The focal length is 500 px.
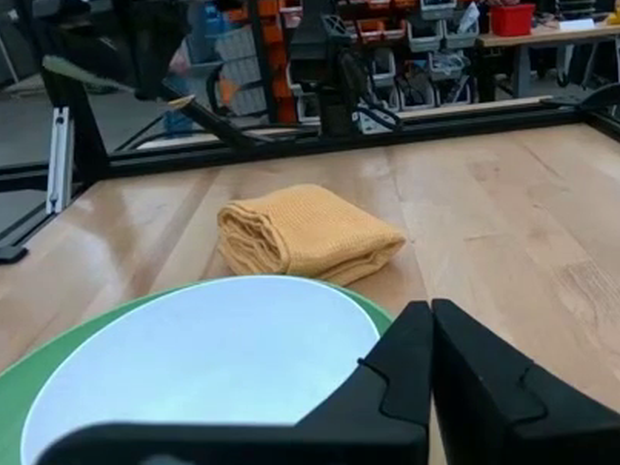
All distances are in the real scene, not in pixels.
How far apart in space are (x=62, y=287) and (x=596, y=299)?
45.4 cm

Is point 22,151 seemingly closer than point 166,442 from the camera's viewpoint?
No

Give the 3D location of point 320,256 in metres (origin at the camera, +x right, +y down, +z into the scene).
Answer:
(0.010, 0.018, 0.373)

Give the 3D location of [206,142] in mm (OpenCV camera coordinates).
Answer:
(-152, -136, 778)

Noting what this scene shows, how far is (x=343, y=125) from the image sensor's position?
2.382ft

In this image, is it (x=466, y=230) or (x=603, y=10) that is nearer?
(x=466, y=230)

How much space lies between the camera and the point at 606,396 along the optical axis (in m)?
0.252

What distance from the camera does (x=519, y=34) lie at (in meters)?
2.163

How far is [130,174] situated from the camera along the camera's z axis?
764 mm

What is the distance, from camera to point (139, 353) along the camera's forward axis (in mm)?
283

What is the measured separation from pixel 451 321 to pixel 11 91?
6391mm

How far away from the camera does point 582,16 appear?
2.355m

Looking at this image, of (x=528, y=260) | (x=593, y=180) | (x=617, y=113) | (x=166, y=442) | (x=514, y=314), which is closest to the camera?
(x=166, y=442)

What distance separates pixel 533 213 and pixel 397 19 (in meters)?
1.948

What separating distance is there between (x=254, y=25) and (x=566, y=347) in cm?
252.7

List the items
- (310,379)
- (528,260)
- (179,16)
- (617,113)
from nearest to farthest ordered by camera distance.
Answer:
1. (310,379)
2. (528,260)
3. (179,16)
4. (617,113)

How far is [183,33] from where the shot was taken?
0.466 m

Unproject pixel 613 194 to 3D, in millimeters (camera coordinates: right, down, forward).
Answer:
(310, -39, 467)

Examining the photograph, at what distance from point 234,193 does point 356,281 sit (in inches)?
10.96

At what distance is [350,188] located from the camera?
23.41 inches

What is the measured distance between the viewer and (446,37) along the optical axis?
2080 millimetres

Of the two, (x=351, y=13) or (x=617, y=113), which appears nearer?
(x=617, y=113)

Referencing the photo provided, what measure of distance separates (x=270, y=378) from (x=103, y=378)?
0.285ft
